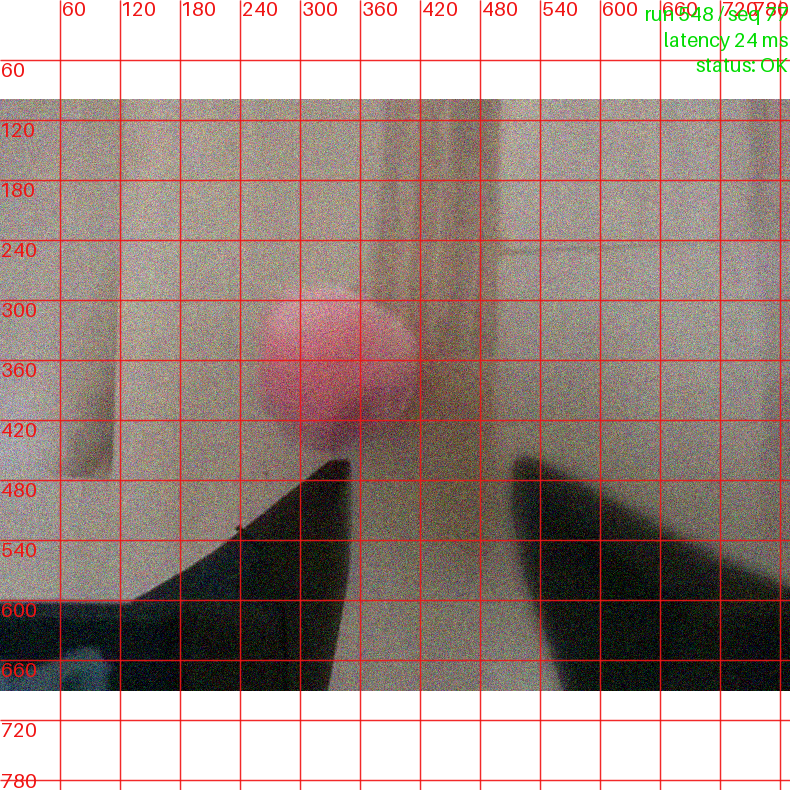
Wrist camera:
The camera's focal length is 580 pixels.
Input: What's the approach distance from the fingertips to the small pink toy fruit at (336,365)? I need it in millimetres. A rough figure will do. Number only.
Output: 10
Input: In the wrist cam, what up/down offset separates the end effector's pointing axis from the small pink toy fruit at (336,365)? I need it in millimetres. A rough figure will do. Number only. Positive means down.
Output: -20
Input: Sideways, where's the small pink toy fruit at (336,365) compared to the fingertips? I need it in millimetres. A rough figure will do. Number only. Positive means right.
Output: -18
